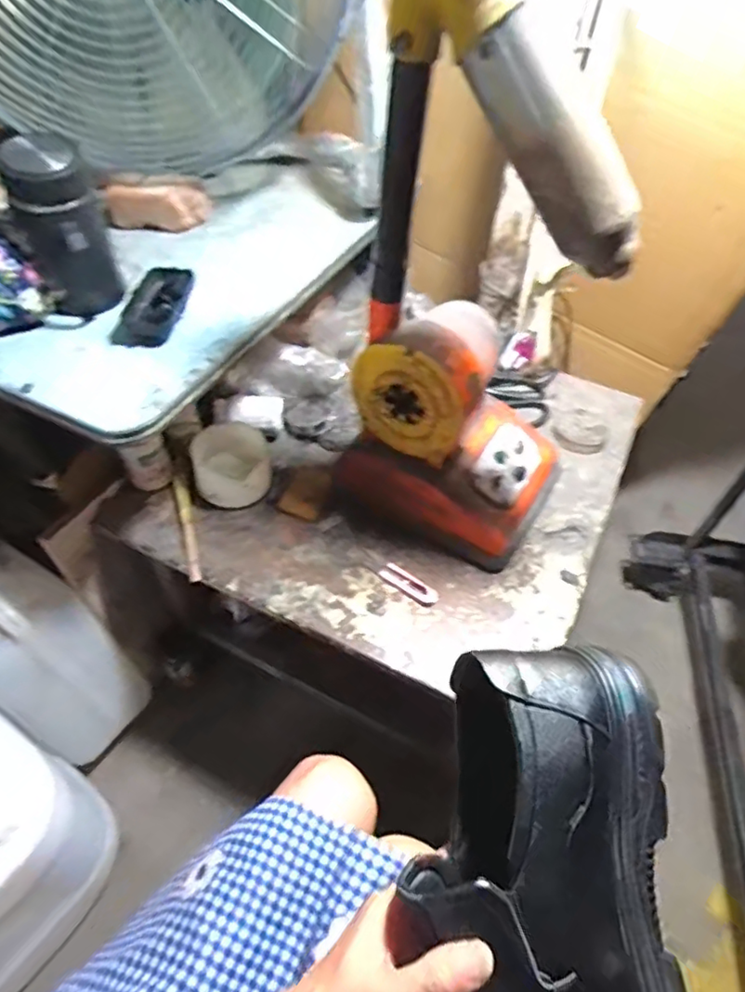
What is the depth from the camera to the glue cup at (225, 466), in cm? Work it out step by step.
Edges: (230, 422), (230, 510)
True size across the view ≈ 10.8 cm
Apparent size = 510 - 422 = 88 px
Focal length ≈ 580 px
Distance = focal length × true size / apparent size = 580 × 10.8 / 88 = 71.2 cm
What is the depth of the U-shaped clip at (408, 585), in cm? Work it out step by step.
Edges: (382, 567), (435, 603)
True size across the view ≈ 7.2 cm
Apparent size = √((435 - 382)² + (603 - 567)²) = 64 px
Distance = focal length × true size / apparent size = 580 × 7.2 / 64 = 65.2 cm
